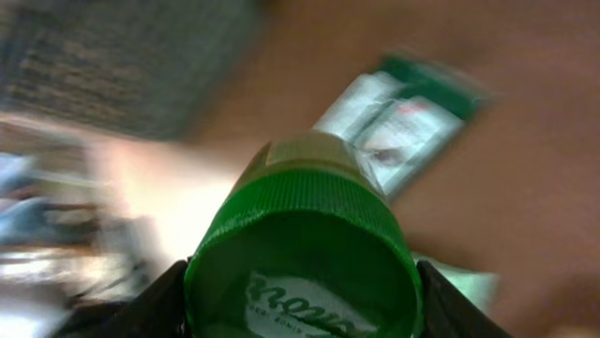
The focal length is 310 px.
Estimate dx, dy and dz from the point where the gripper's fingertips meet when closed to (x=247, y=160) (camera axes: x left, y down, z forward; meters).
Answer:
(0.079, -0.048, 0.397)

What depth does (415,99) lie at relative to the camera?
34.3 centimetres

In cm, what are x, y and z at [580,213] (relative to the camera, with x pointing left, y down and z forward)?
(-23.3, 3.7, 24.8)

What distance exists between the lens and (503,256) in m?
0.269

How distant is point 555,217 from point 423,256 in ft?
0.379

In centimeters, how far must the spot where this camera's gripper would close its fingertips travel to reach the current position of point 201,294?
2.9

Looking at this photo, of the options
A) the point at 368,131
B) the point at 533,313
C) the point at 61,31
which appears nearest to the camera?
the point at 533,313

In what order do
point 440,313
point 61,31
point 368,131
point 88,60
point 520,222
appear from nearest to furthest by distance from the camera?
point 440,313
point 520,222
point 368,131
point 61,31
point 88,60

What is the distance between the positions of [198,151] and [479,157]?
18.19 inches

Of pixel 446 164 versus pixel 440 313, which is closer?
pixel 440 313

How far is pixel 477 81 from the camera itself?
0.321m

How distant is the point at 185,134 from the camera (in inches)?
24.05

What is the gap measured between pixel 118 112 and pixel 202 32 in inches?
7.49

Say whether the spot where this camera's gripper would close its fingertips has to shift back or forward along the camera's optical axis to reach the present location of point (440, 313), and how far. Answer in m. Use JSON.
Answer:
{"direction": "back", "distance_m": 0.026}

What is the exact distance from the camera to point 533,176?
0.272 metres

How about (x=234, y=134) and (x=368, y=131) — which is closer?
(x=368, y=131)

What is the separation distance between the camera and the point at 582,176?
0.831ft

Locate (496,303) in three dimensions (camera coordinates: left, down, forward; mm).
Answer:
(-174, 119, 263)

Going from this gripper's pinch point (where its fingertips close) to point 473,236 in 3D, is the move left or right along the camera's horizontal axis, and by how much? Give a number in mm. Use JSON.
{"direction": "right", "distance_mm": 168}

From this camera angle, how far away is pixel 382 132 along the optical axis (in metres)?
0.348

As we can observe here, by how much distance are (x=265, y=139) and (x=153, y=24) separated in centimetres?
23.3

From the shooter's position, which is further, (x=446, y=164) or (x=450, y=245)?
(x=446, y=164)

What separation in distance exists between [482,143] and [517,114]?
4.1cm

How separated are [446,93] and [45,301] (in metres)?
0.536

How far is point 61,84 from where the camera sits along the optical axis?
0.425 metres

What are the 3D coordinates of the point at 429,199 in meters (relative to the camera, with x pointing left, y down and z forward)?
(-0.139, 0.033, 0.318)

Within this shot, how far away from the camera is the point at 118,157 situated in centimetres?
76.9
